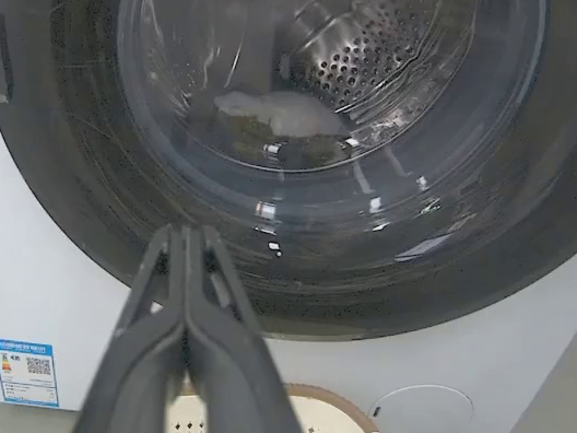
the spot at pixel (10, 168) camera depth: 429 mm
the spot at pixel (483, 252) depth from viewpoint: 446 mm
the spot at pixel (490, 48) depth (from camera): 427 mm
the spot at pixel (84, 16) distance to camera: 364 mm
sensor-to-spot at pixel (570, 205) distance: 423 mm
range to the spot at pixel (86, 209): 419 mm
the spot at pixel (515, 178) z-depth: 425 mm
